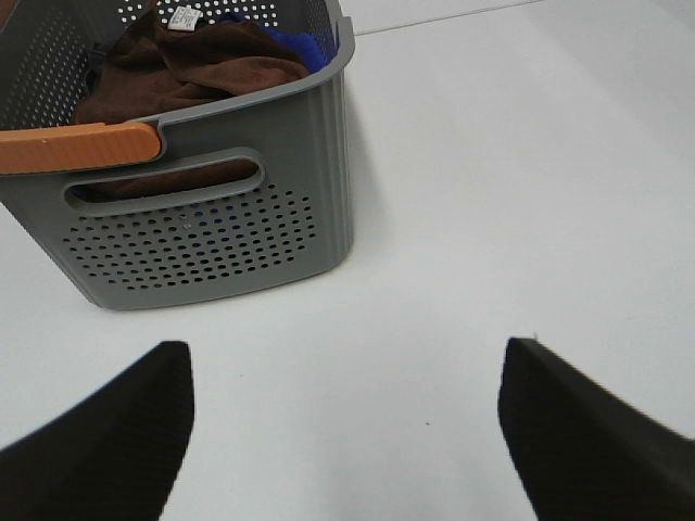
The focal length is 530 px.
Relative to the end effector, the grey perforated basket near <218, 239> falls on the left.
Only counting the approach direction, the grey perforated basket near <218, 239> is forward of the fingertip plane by 25.3 centimeters.
